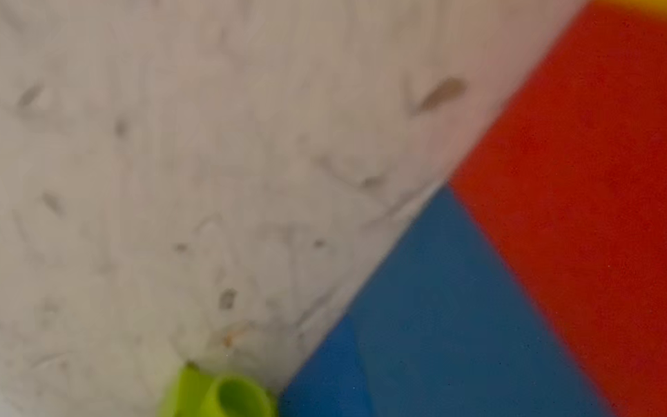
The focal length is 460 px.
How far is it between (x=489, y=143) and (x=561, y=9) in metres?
0.012

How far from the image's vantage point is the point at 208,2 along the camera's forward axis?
1.70 inches

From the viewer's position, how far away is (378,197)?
0.181ft

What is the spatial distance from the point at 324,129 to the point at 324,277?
0.059ft

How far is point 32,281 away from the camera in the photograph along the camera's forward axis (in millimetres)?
52

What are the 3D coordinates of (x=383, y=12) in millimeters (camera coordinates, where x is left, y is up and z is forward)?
(-4, 16, 47)

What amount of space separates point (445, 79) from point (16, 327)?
60 mm

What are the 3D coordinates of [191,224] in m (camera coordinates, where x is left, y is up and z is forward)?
(0.017, -0.002, 0.053)

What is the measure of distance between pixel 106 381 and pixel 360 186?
0.149 feet

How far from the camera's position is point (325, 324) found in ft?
0.206

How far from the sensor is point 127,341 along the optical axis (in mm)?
59

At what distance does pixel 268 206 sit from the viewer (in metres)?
0.053

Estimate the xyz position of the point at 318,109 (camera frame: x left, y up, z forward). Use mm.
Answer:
(2, 9, 49)

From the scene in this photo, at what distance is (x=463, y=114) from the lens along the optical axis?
53mm

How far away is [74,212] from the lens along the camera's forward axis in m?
0.049

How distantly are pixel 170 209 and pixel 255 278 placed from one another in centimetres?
1.4

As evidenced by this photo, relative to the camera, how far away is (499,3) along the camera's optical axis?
0.048 metres

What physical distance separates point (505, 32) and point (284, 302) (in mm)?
36
